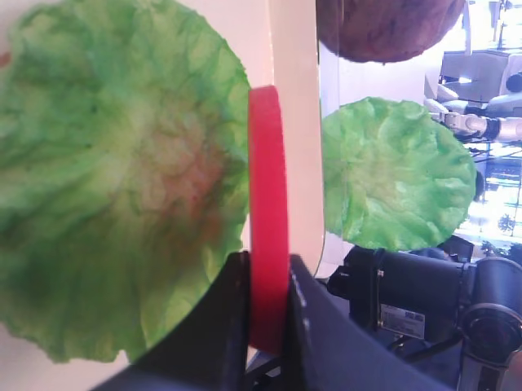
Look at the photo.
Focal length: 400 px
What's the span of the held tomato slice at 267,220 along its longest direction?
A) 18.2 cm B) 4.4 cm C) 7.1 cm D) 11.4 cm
C) 7.1 cm
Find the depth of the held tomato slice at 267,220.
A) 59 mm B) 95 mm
B) 95 mm
